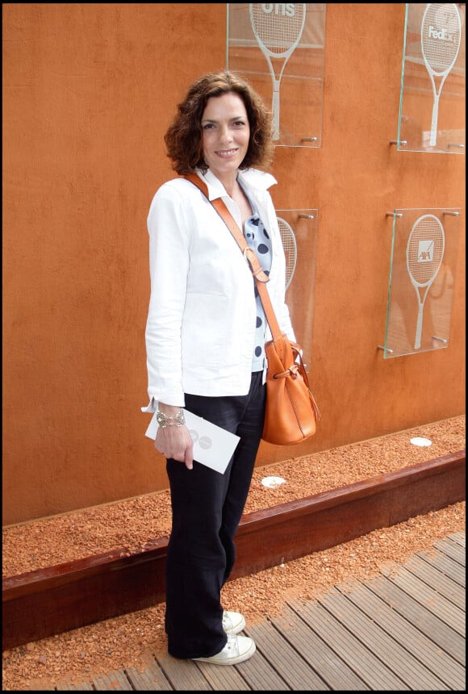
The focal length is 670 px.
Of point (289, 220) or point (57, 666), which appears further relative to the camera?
point (289, 220)

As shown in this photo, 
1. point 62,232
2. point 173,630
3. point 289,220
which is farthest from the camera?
point 289,220

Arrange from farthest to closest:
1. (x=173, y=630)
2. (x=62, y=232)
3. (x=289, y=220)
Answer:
(x=289, y=220) → (x=62, y=232) → (x=173, y=630)

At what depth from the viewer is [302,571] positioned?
266 centimetres

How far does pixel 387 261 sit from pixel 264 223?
161 cm

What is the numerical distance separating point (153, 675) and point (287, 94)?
2.26 metres

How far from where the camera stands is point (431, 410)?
3.88 meters

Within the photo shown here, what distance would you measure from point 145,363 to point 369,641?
1358mm

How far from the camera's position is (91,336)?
8.64ft

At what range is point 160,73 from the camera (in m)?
2.53

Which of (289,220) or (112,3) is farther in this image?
(289,220)

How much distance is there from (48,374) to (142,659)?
1081mm

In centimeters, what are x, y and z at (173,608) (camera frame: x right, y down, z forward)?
(-19, 81, 205)

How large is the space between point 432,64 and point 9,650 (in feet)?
10.00

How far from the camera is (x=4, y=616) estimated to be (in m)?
2.12

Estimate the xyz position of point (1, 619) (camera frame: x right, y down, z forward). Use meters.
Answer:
(-0.74, 0.86, 2.11)

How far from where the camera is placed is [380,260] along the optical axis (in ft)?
11.1

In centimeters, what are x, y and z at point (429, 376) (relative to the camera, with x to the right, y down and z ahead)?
(112, 17, 382)

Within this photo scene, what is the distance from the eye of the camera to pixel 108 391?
107 inches

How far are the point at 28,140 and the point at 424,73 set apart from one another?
1907 mm

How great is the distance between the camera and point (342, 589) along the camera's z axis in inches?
101

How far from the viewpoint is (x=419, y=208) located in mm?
3387

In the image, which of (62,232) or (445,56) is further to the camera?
(445,56)
